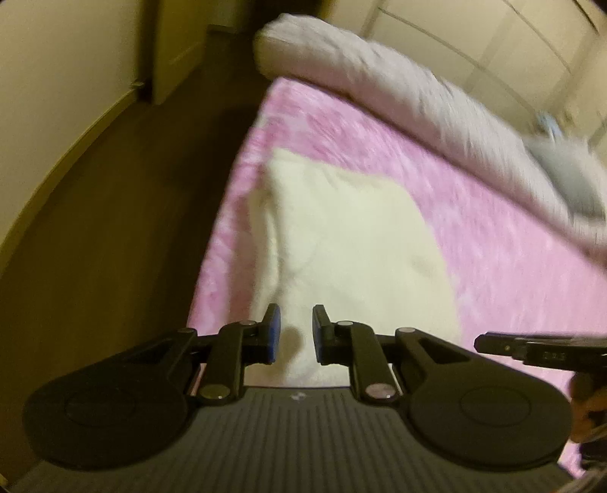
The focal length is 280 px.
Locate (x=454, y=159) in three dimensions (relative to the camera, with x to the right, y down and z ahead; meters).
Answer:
(0.409, -0.224, 0.643)

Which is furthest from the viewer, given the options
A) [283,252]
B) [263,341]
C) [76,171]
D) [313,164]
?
[76,171]

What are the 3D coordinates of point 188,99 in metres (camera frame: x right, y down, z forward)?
(-0.617, -0.803, 1.345)

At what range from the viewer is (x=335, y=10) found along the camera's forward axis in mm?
1327

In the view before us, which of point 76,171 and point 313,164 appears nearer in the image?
point 313,164

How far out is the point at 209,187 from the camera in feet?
3.437

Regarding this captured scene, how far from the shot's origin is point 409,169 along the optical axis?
1.806 ft

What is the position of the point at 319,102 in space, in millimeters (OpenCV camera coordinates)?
(44, -306, 559)

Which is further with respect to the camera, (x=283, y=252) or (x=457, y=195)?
(x=457, y=195)

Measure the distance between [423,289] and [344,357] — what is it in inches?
8.45

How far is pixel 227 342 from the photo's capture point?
0.087 meters

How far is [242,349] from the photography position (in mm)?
92

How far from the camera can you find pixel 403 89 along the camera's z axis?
56.2 centimetres

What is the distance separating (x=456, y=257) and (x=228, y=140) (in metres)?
1.120

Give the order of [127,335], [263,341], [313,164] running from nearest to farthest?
1. [263,341]
2. [313,164]
3. [127,335]

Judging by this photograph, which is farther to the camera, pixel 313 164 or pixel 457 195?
pixel 457 195

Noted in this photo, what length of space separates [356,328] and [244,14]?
125.81 inches

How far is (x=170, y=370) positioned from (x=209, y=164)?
45.81 inches

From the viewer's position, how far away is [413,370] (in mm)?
72

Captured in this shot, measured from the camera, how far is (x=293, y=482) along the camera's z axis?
0.036m

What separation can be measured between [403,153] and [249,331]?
1.947 ft

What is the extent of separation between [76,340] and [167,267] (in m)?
0.382

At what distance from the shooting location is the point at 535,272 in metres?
0.517
